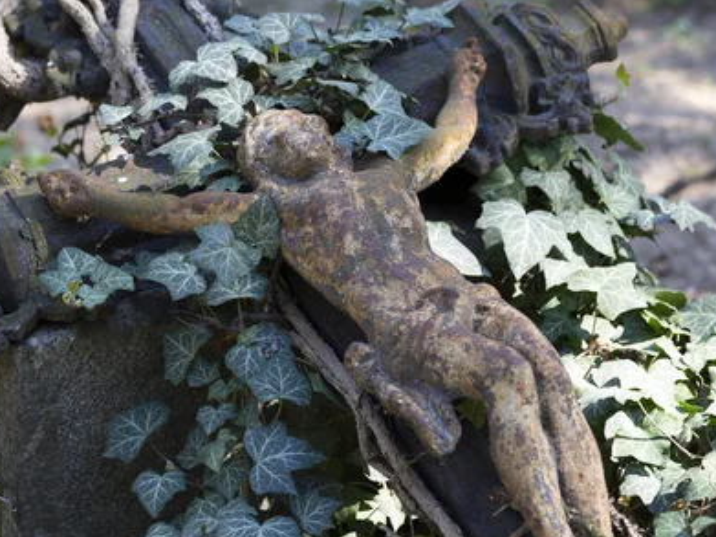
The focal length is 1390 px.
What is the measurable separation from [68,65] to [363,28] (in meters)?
0.72

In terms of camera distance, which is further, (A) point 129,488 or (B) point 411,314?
(A) point 129,488

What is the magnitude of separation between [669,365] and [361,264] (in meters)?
0.73

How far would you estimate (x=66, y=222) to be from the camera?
2.87 meters

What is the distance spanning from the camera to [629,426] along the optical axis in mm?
2728

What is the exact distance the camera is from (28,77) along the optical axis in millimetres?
3376

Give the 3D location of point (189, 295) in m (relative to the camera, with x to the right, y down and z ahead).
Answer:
(-0.34, 0.06, 2.78)

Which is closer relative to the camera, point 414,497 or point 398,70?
point 414,497

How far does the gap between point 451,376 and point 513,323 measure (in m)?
0.16

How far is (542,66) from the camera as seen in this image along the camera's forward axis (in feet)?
10.5

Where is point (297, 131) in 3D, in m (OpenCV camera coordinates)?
(-0.12, -0.28, 2.82)

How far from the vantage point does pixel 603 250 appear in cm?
307

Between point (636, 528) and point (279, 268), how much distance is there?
33.9 inches

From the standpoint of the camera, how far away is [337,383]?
107 inches

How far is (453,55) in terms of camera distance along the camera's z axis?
3192 millimetres

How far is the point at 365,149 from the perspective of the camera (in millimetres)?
2946

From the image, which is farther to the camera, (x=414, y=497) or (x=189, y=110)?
(x=189, y=110)

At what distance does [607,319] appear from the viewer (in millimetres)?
3092

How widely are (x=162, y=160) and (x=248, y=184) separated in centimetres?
25

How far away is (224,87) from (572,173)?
87 cm

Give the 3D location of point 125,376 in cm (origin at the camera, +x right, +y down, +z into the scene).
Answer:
(-49, 23, 290)
